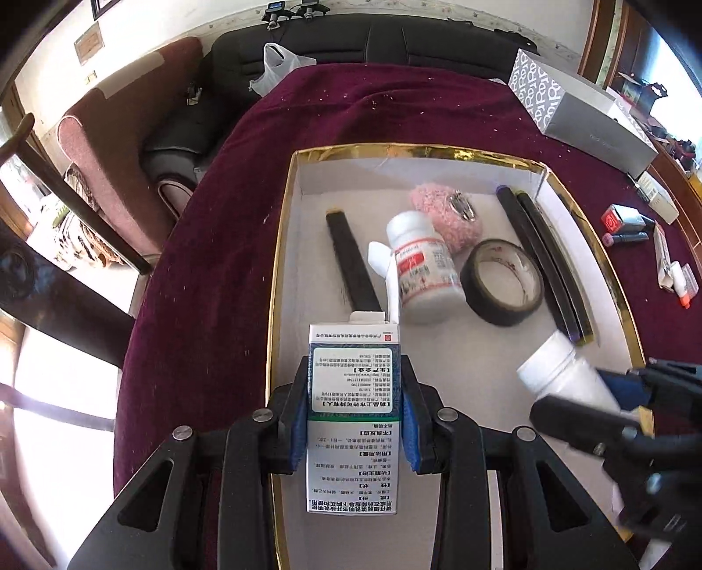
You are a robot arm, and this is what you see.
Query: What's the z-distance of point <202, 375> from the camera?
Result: 13.6 centimeters.
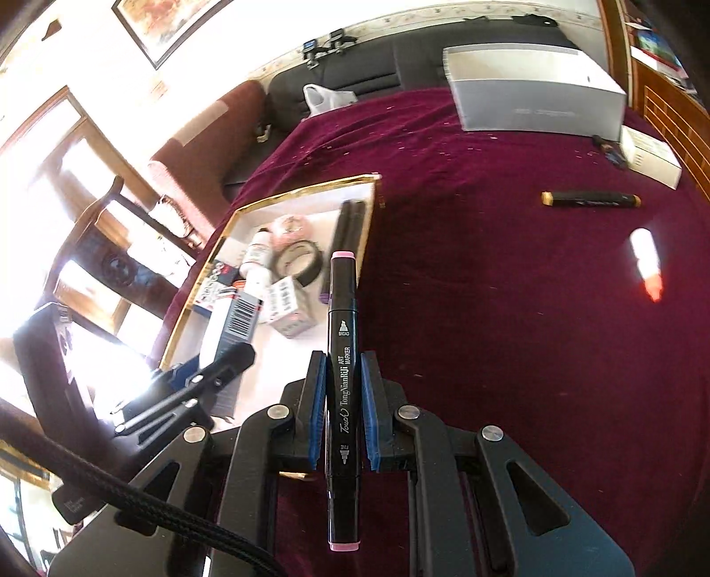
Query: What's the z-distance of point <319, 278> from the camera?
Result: 28.5 centimeters.
